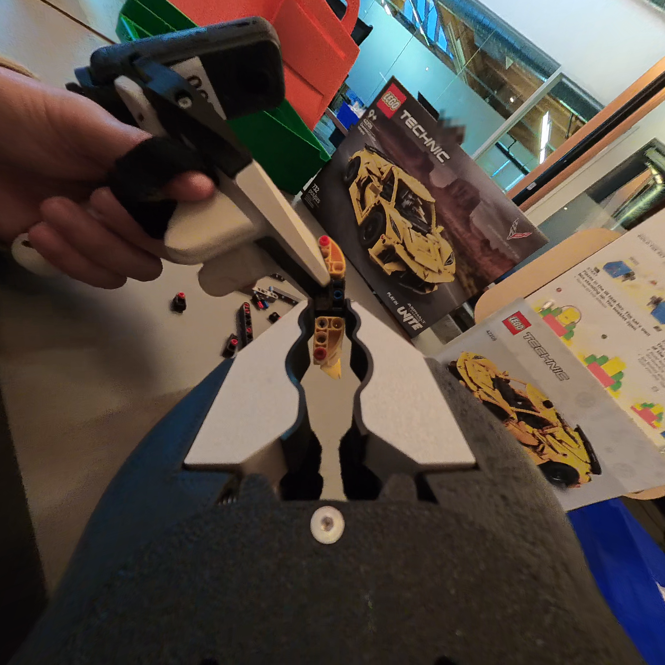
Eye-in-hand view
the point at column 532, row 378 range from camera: 382 mm
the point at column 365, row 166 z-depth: 524 mm
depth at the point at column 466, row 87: 3656 mm
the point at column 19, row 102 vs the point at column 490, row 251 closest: the point at column 19, row 102
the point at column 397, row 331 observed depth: 531 mm
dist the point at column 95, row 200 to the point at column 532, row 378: 478 mm
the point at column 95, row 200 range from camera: 138 mm
